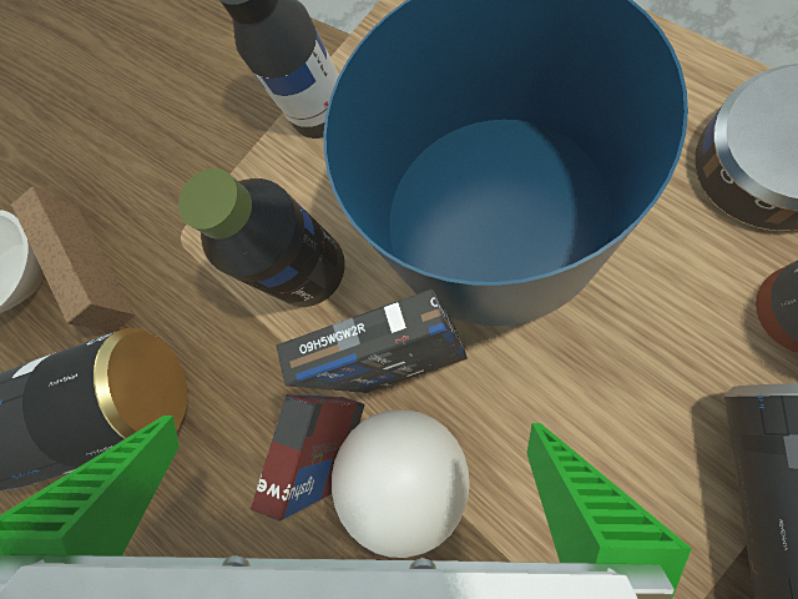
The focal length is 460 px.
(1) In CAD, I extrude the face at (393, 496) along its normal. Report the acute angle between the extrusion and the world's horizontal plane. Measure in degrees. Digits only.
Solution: 81
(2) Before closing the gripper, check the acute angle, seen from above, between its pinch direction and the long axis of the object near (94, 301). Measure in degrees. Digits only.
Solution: 52
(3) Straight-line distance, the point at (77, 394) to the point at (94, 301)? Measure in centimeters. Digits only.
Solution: 8.3
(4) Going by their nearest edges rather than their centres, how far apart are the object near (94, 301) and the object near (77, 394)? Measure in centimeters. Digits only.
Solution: 1.9
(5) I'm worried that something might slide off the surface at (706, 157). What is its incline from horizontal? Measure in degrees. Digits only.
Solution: 90
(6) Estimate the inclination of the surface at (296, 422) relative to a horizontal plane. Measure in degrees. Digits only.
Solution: 0
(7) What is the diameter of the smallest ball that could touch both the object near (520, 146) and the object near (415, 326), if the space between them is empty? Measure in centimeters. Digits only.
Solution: 0.5
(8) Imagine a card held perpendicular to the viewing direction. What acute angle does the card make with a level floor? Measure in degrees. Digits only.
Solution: 18
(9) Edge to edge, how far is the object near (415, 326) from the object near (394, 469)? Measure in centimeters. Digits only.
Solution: 1.7
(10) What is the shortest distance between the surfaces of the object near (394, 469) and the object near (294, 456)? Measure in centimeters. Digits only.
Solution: 0.4
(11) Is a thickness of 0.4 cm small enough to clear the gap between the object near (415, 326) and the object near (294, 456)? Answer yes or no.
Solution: Yes
